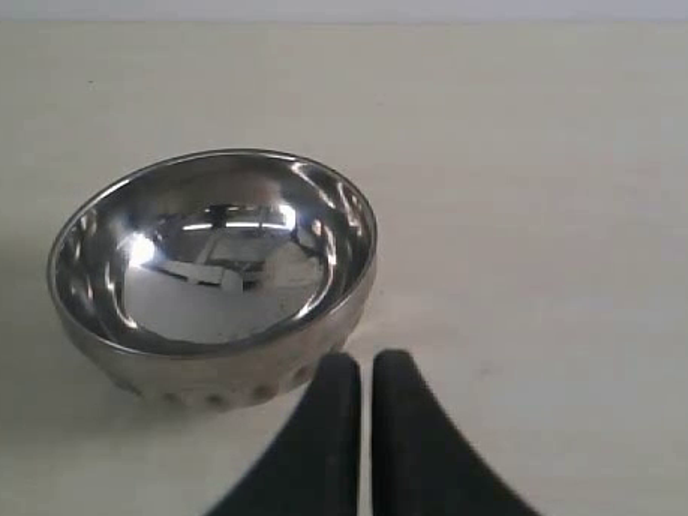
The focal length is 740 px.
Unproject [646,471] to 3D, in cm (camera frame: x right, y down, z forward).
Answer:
(12.2, 8.6, 30.2)

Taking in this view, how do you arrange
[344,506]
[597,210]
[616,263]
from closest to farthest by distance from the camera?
[344,506] < [616,263] < [597,210]

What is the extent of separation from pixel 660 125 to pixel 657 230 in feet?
0.404

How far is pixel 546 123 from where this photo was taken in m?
0.513

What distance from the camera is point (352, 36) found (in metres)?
0.633

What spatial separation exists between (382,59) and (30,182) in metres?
0.285

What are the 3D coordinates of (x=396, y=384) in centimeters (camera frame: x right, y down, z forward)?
(0.7, 1.8, 10.4)

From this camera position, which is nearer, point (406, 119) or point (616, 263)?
point (616, 263)

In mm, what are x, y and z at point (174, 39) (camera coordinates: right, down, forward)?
(-146, -189, 635)

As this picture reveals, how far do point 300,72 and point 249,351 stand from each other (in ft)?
1.191

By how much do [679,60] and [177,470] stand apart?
49.7 centimetres

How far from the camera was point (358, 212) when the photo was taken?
329 millimetres

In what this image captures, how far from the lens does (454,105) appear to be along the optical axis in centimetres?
53.4

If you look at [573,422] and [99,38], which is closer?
[573,422]

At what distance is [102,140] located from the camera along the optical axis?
510mm

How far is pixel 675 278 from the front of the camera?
38.8 cm

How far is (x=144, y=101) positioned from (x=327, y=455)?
1.667ft

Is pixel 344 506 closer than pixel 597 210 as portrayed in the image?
Yes

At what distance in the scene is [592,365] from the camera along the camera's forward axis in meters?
0.345

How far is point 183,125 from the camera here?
523 mm

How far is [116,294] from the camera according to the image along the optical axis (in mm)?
324

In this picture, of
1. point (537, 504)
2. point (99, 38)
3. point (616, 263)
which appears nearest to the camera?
point (537, 504)

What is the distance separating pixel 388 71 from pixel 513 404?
332 mm
